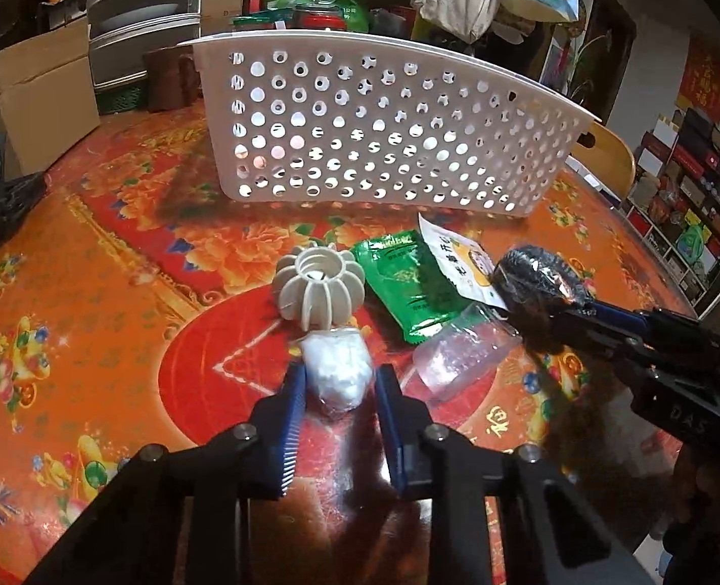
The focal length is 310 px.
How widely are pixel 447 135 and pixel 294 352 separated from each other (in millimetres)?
158

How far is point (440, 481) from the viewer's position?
63 mm

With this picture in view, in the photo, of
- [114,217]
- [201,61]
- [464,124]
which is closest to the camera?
[201,61]

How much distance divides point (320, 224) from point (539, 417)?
0.610ft

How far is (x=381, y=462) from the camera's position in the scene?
11.9cm

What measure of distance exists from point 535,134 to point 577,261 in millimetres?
134

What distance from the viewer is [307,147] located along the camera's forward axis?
0.17 meters

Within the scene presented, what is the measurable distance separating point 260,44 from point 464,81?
0.11 metres

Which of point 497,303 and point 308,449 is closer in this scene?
point 308,449

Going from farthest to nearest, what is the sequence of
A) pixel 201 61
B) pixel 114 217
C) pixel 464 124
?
pixel 114 217 > pixel 464 124 > pixel 201 61

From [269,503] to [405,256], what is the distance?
0.15 meters

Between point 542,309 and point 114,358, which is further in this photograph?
point 542,309

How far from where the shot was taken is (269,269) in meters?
0.18

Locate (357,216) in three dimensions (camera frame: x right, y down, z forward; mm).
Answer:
(-1, -56, 224)

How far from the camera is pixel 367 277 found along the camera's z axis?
0.17 m

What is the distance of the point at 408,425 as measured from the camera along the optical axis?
0.09 metres

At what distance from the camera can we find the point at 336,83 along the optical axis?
0.14 m

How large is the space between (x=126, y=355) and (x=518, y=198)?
0.29 meters

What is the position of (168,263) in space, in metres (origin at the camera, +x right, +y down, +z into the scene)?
(-0.120, -0.018, 0.169)

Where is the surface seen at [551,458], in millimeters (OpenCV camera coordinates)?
(103, 87, 124)

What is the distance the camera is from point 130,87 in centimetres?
35.3

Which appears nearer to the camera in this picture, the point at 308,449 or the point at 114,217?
the point at 308,449

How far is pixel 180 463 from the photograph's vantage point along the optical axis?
63 millimetres
